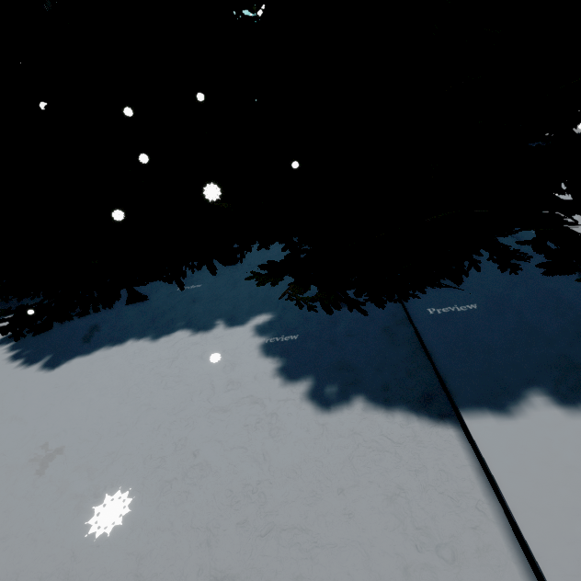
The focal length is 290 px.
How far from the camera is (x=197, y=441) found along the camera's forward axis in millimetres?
3279

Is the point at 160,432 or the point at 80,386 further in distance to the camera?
the point at 80,386

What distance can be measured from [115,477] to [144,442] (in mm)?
407

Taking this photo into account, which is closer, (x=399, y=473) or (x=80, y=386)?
(x=399, y=473)

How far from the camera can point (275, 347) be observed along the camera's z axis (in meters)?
4.45

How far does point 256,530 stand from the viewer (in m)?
2.40

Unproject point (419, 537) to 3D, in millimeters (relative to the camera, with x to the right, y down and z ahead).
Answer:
(943, 1807, 2157)

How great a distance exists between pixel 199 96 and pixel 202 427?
4.98m

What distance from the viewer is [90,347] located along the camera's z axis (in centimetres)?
567

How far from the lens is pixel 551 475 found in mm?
2197

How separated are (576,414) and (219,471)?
3.27 m

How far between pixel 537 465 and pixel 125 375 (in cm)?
506

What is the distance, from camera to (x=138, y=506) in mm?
2774

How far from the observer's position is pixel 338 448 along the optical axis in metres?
2.86

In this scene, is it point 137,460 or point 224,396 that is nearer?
point 137,460

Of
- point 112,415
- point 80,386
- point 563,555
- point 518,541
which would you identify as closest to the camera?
point 563,555

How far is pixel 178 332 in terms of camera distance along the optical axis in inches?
214

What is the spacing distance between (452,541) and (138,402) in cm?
379

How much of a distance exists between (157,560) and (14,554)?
1.45m

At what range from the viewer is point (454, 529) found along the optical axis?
2.15 metres

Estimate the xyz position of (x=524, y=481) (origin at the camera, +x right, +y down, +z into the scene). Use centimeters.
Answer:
(174, 142, 219)

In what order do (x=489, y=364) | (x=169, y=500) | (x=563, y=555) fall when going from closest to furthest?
(x=563, y=555)
(x=169, y=500)
(x=489, y=364)

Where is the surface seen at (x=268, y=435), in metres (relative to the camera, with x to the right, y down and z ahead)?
(-0.23, 1.55, 3.15)
